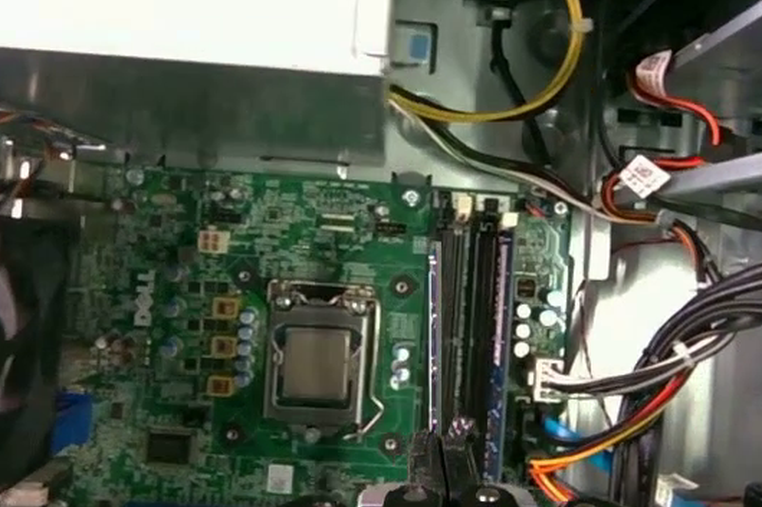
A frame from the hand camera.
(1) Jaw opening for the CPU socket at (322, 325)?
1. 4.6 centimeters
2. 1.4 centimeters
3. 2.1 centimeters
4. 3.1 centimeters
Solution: 1.
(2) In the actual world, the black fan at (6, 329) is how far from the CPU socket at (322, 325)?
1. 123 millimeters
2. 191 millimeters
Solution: 1.
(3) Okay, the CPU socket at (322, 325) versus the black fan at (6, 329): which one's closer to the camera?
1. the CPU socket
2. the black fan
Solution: 2.
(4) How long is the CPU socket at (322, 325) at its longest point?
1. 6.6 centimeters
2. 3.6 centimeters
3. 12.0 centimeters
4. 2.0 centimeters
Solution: 1.
